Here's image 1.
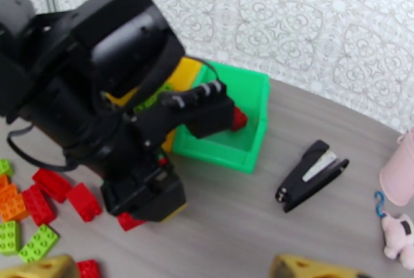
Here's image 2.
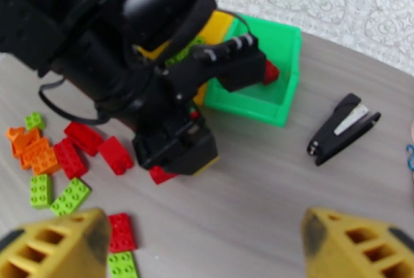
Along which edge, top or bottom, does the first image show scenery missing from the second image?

Top

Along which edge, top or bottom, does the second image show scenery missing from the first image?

Bottom

